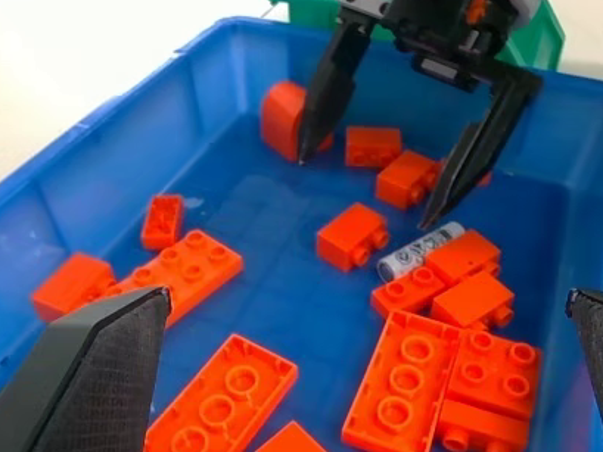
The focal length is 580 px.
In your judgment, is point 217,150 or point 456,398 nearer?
point 456,398

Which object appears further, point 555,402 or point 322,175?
point 322,175

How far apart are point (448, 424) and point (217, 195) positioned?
17.4 centimetres

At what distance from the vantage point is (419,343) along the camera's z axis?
223 millimetres

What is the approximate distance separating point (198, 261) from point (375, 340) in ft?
0.285

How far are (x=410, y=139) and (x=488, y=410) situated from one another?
0.582ft

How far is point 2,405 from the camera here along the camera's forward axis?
2.46 inches

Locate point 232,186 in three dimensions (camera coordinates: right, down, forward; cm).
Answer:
(-3.8, -2.1, 31.7)

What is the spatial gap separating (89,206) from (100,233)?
0.050 feet

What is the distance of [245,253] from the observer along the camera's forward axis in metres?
0.278

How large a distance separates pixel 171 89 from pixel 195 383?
164 mm

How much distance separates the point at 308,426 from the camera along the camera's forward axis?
20.8cm

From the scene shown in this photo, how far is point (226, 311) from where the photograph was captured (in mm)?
251

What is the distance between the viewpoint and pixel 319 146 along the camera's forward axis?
31.3 centimetres

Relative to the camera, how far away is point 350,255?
0.263 m

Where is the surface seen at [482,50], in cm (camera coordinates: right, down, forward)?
(7.8, -7.5, 24.8)

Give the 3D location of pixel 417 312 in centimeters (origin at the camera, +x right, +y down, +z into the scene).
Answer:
(5.0, 3.8, 24.4)

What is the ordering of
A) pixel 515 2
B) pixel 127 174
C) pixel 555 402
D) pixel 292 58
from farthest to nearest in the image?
pixel 292 58, pixel 127 174, pixel 515 2, pixel 555 402

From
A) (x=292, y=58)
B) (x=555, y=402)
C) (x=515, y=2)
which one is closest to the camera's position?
(x=555, y=402)

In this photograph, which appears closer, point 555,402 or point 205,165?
point 555,402

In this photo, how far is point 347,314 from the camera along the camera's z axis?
0.815 ft

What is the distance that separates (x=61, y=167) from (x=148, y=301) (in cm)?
17.5

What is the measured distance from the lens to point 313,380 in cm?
22.3
